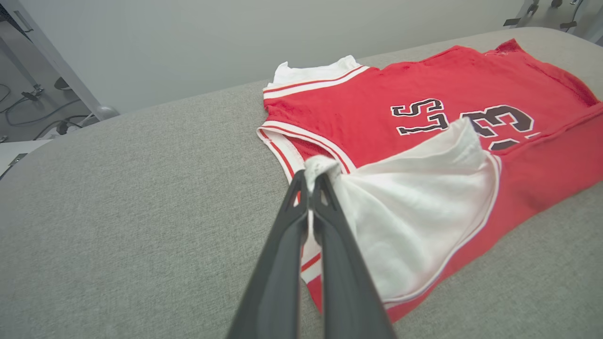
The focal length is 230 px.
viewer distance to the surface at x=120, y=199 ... 0.212 m.
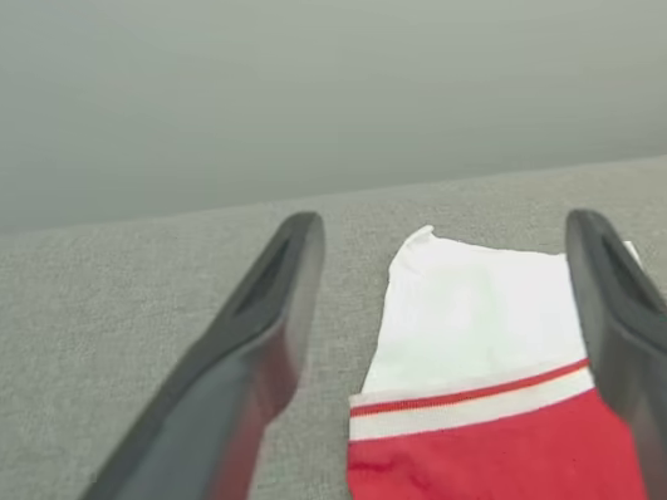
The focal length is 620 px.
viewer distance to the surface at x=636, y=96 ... 0.537 m.
